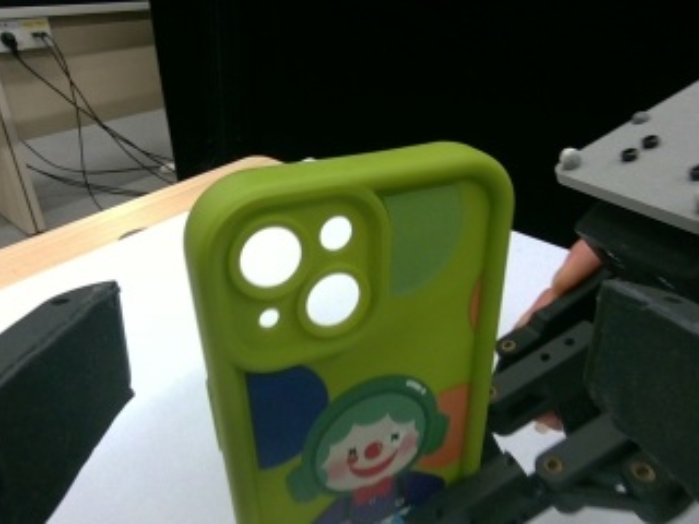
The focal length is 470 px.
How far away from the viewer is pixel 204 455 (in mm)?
254

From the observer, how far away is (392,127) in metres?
1.208

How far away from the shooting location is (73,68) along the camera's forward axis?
57.30 inches

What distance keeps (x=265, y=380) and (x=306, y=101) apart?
131.9cm

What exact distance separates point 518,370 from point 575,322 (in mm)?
31

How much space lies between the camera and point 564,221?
1061 millimetres

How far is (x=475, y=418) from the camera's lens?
13.6 cm

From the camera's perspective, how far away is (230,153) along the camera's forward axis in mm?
1471

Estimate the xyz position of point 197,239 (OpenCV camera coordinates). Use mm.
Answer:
(-27, -4, 81)

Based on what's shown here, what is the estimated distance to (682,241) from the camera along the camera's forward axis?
13.0 cm

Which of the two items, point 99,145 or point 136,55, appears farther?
point 99,145

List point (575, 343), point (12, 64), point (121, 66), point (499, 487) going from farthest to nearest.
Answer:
point (121, 66), point (12, 64), point (575, 343), point (499, 487)

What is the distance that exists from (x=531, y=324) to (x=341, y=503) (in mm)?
97

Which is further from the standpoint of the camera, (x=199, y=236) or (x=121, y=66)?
(x=121, y=66)

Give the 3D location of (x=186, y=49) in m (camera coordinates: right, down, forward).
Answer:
(-0.454, -0.593, 1.279)

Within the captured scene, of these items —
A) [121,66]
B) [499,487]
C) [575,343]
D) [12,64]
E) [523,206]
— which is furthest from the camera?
[121,66]

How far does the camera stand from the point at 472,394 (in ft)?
0.432

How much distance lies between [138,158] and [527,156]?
5.421ft

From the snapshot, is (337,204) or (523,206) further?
(523,206)

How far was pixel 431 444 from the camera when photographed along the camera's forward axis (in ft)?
0.440

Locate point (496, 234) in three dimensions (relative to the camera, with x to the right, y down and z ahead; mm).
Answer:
(33, -6, 110)

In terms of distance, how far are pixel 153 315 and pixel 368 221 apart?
29.5cm

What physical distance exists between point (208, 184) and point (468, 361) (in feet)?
1.679
